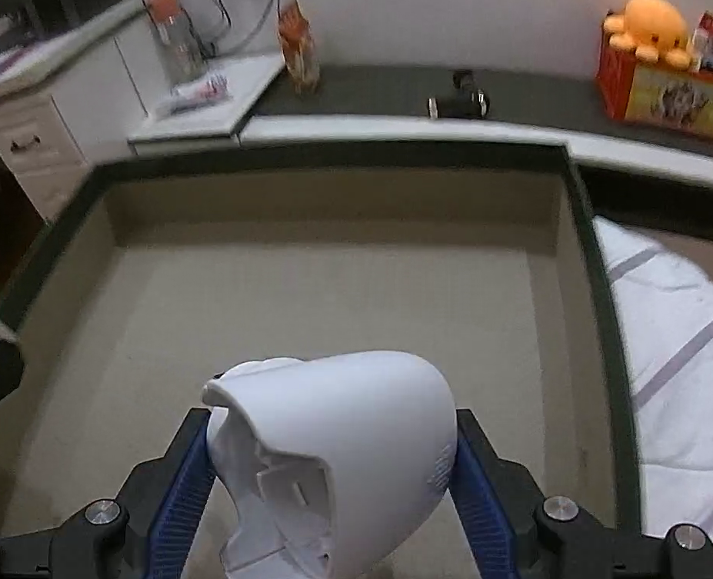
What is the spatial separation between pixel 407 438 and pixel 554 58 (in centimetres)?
118.2

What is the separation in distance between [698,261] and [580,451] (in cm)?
98.3

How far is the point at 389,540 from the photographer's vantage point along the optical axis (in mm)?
91

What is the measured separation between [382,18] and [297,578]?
119.1 centimetres

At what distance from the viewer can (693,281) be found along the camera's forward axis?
8.63 inches

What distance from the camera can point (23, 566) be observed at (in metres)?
0.054

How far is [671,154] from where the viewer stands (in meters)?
0.782

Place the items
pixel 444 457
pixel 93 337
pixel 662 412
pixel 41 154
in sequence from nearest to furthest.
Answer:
pixel 444 457 < pixel 662 412 < pixel 93 337 < pixel 41 154

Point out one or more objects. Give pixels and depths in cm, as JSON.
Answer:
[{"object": "orange plush octopus", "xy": [648, 24], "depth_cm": 69.5}, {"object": "low dark-topped cabinet", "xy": [529, 98], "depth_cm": 94.2}, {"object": "red box", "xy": [675, 90], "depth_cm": 75.7}, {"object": "rounded white plug adapter", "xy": [337, 467], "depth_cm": 8.0}]

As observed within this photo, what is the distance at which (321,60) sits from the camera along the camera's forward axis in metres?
1.151

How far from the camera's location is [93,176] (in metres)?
0.261

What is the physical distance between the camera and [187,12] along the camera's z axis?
1.087 meters

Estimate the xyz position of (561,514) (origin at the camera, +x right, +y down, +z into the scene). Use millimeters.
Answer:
(36, 38, 69)

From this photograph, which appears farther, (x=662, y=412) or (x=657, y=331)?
(x=657, y=331)

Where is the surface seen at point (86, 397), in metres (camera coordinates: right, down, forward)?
(-0.141, 0.056, 0.216)

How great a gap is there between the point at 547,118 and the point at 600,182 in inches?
7.09

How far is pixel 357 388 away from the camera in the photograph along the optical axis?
0.090 metres

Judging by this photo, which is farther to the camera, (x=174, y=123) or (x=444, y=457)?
(x=174, y=123)
